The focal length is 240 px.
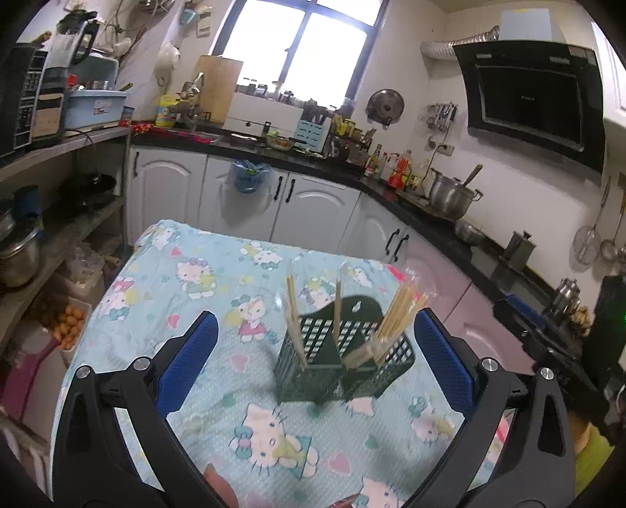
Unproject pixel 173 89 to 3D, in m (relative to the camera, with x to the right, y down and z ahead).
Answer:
(-0.923, -1.061, 1.139)

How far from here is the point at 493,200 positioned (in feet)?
3.334

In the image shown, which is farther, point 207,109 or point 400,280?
point 207,109

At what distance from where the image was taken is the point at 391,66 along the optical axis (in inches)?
55.45

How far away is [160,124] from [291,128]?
0.895 metres

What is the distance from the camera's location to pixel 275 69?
136.1 cm

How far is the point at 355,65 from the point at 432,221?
56.35 inches

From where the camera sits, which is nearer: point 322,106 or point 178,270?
point 178,270

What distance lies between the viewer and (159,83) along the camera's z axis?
39.51 inches

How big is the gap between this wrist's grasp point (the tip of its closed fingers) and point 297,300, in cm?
38.1

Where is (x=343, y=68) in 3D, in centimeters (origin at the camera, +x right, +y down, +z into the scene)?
(23.4, -137.5, 144.6)

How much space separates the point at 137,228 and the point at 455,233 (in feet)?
5.050

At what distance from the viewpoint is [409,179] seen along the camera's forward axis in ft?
4.707

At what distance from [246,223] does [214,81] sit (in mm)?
995

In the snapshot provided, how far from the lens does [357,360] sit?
23.4 centimetres

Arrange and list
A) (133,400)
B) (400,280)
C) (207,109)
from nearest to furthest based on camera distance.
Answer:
1. (133,400)
2. (400,280)
3. (207,109)

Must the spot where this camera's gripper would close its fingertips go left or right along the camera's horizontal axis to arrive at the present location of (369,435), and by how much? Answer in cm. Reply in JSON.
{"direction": "right", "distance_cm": 8.3}

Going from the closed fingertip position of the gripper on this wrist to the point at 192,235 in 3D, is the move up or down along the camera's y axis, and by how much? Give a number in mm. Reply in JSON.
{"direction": "up", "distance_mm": 71}

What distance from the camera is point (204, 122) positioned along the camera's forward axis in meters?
1.305

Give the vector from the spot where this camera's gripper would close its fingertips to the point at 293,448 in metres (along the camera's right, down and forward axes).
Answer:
(-0.024, 0.221, 0.099)

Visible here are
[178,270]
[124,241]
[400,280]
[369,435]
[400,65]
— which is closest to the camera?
[369,435]

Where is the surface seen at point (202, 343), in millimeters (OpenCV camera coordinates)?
(-47, 41, 90)

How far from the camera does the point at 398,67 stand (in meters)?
1.410

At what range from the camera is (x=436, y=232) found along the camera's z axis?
2.504ft

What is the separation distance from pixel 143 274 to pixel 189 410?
11.72 inches

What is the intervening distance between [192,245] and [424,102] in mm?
1956

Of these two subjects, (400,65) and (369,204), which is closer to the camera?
(369,204)
